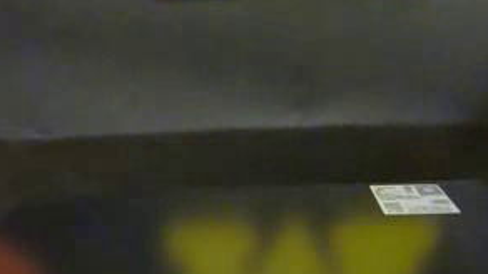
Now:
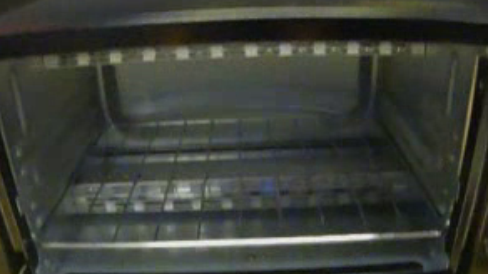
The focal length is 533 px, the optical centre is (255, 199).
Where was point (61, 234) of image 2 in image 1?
out of view
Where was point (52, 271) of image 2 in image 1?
out of view
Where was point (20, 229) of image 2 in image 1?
out of view
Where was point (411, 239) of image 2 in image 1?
out of view
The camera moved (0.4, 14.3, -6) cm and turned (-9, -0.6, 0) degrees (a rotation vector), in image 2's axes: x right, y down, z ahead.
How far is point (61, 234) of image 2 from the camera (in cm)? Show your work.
In image 1: out of view, so can't triangulate
Depth ~ 33.1 cm
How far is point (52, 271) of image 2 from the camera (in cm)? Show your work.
In image 1: out of view, so can't triangulate
Depth ~ 32.0 cm
